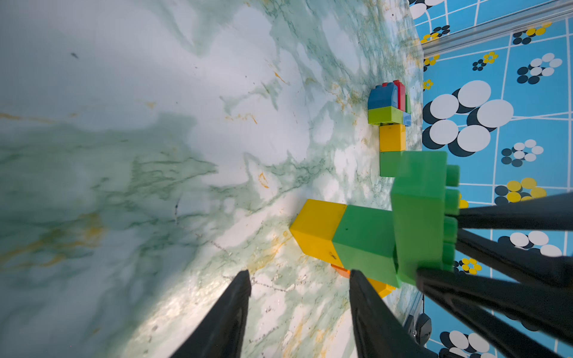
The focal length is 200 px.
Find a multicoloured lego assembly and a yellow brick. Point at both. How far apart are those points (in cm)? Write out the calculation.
Multicoloured lego assembly: at (369, 240), depth ≈ 12.2 cm
Yellow brick: at (315, 225), depth ≈ 14.9 cm
Difference across the image ≈ 3.0 cm
Depth difference = 14.9 - 12.2 = 2.7 cm
Distance = sqrt(difference across the image^2 + depth difference^2) = sqrt(3.0^2 + 2.7^2) = 4.0 cm
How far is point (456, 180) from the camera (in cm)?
8.9
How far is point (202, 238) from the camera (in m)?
0.11
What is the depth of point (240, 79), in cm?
12.3
